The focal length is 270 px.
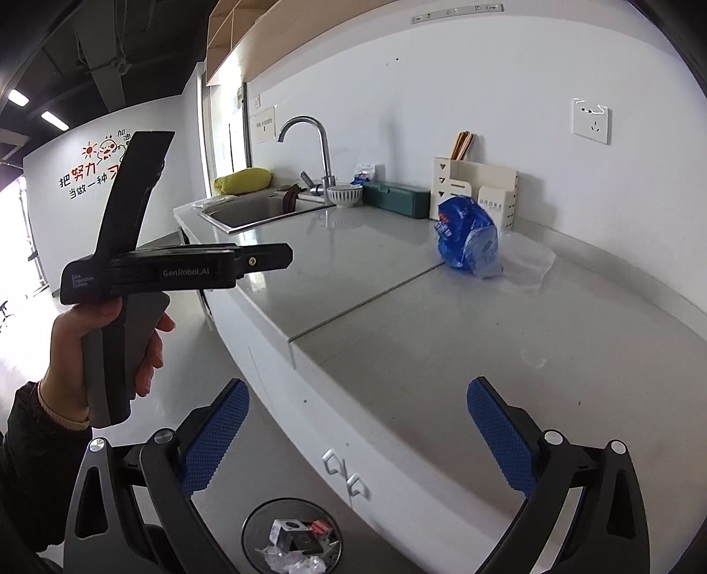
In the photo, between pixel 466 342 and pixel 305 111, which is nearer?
pixel 466 342

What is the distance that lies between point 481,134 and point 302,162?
2.902 feet

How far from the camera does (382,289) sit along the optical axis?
0.36 meters

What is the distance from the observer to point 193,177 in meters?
3.66

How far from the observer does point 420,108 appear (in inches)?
24.92

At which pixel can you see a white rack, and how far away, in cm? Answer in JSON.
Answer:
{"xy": [480, 182], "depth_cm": 56.3}

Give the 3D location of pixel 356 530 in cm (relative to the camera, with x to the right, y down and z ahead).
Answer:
(0.9, 72.4, 66.2)

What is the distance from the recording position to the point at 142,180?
10.8 centimetres

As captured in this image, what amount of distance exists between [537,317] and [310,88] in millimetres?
1231

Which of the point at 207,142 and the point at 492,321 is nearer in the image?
the point at 492,321

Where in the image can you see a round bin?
[248, 532]

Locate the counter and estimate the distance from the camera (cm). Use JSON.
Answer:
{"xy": [442, 353], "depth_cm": 25.3}

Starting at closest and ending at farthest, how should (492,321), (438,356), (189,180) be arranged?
(438,356) → (492,321) → (189,180)

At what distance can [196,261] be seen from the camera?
12.7cm

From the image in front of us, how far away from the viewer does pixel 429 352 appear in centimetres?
25.6

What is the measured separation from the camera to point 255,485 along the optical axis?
2.607 feet

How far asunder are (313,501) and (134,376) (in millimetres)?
871

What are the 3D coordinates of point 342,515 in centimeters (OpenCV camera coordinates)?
(-3.9, 69.6, 71.2)

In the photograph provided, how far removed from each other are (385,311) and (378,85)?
2.705ft

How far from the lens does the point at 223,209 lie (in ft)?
3.63
